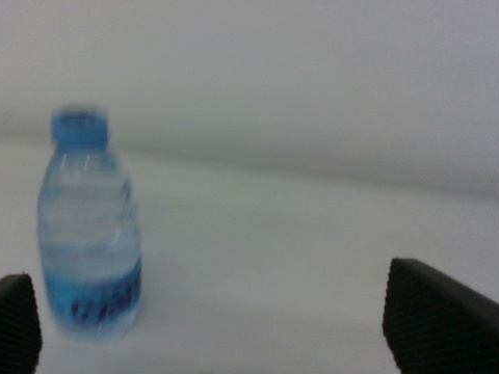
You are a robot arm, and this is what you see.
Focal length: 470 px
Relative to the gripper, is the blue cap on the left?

yes

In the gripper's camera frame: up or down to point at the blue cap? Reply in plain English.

To aim directly at the blue cap, the end effector must shift, in its own camera frame, up.

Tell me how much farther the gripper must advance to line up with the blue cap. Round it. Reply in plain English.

Counting only the direction the gripper points, the blue cap is ahead of the jaw tips by 6 inches.

